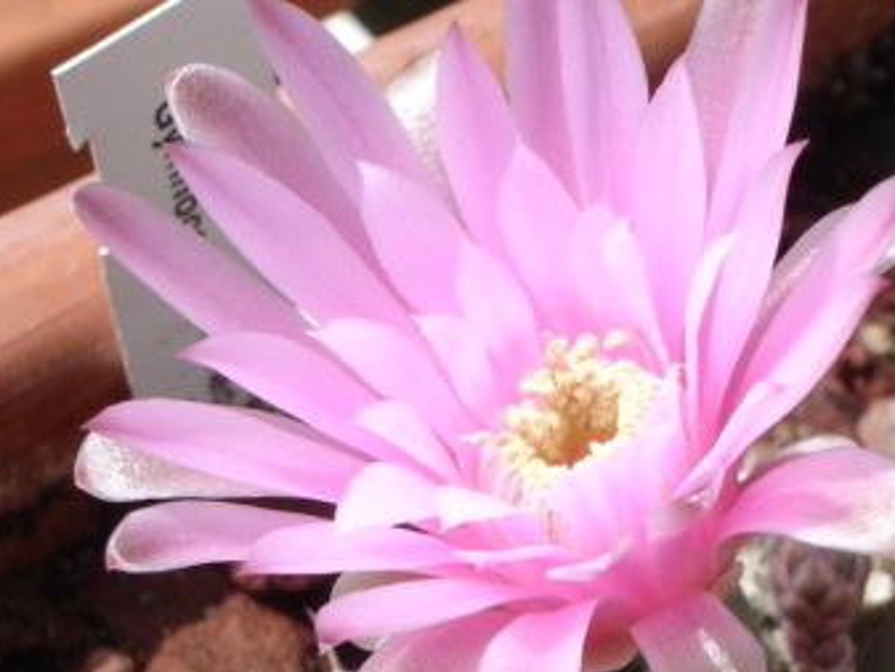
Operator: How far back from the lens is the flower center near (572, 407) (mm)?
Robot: About 159 mm
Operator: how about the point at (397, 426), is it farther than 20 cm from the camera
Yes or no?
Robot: No
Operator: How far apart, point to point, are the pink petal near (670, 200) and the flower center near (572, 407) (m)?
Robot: About 0.015 m
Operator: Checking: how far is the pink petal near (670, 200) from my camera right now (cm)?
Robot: About 15.1 cm
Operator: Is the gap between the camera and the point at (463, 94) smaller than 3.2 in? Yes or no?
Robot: No
